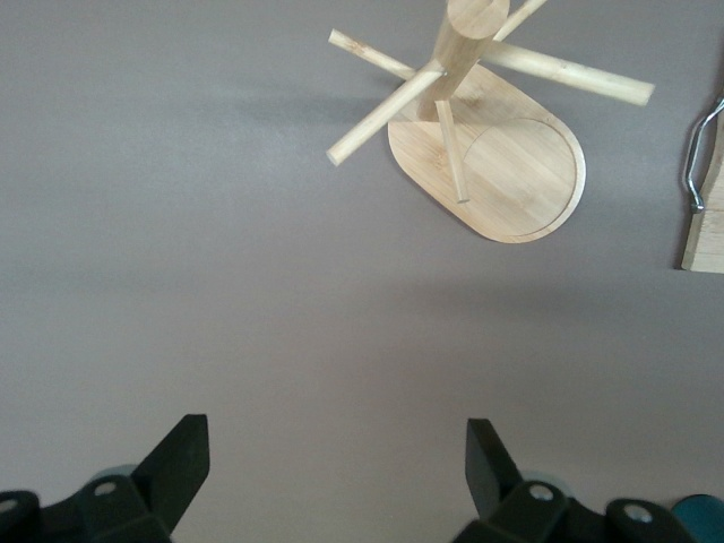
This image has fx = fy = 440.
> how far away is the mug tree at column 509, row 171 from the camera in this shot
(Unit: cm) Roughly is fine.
45
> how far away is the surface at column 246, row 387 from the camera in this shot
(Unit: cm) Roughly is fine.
54
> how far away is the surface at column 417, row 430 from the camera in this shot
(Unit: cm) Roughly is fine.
54
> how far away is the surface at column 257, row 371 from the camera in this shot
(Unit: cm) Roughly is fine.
53
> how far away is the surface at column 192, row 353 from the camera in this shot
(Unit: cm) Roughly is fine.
53
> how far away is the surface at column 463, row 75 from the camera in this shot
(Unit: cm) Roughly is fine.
24
